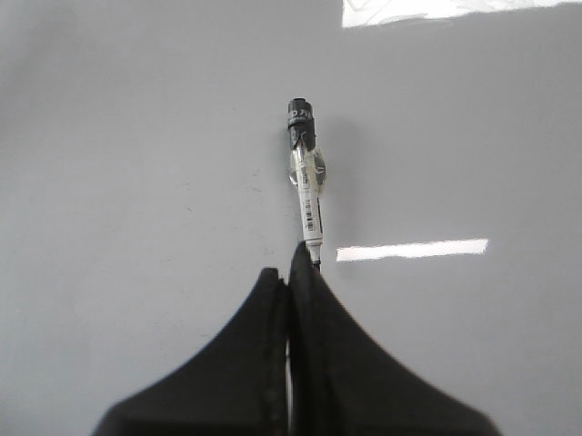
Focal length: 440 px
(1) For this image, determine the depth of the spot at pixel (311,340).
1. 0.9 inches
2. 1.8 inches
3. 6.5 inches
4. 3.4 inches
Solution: 4. 3.4 inches
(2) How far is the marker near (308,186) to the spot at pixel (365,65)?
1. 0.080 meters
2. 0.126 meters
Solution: 2. 0.126 meters
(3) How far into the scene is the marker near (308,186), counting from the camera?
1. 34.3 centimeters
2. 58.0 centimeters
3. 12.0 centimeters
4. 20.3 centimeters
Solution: 1. 34.3 centimeters
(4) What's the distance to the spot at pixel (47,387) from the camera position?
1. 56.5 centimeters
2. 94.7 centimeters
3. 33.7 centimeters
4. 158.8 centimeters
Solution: 3. 33.7 centimeters
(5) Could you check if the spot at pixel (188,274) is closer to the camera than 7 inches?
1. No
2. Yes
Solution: 1. No
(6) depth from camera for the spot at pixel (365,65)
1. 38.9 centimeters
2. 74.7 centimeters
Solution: 1. 38.9 centimeters
